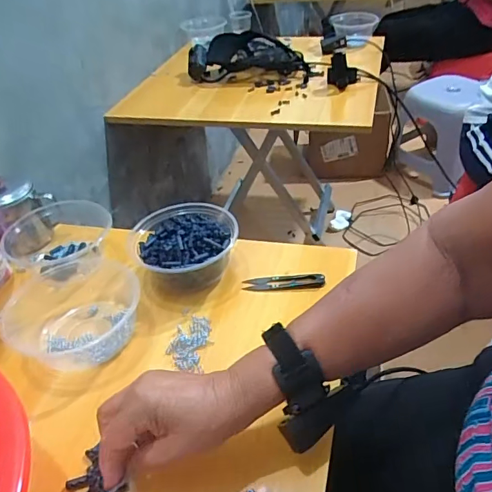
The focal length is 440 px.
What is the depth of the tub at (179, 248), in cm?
57.0
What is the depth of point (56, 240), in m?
0.586
